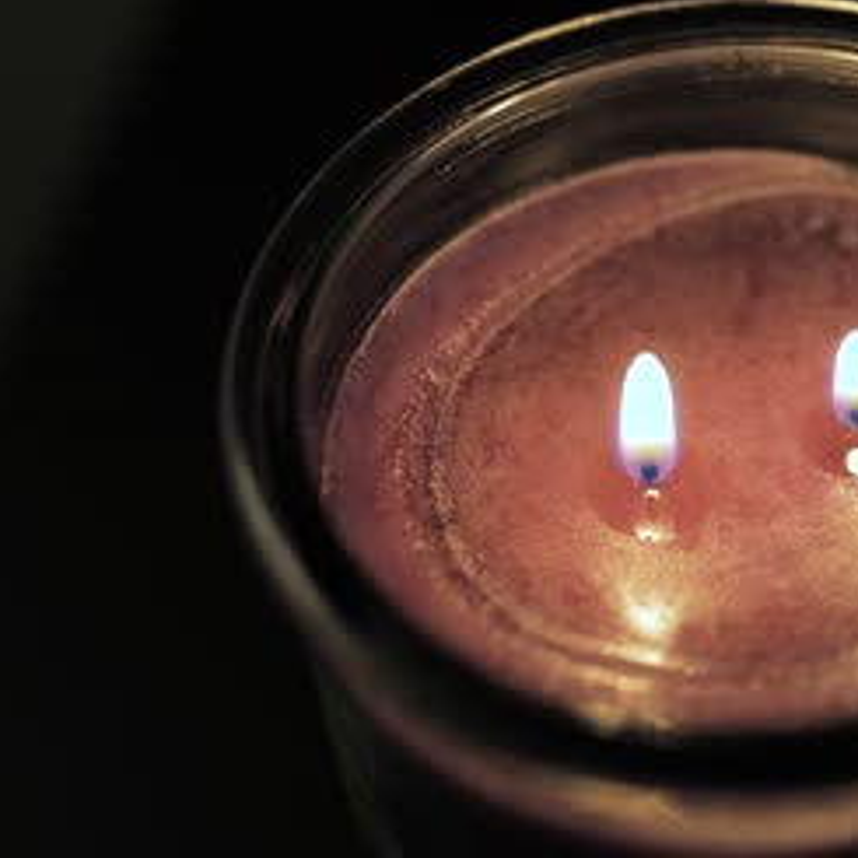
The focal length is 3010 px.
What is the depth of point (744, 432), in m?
0.312
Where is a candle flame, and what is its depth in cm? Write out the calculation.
Location: (646, 421)
Edges: (646, 351), (649, 485)
Apparent size = √((649 - 646)² + (485 - 351)²) = 134 px
Real size ≈ 1.3 cm
Depth = focal length · real size / apparent size = 3010 · 1.3 / 134 = 29.2 cm
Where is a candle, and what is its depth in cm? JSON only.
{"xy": [761, 446], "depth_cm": 31.0}
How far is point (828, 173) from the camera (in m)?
0.337
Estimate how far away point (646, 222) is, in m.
0.334
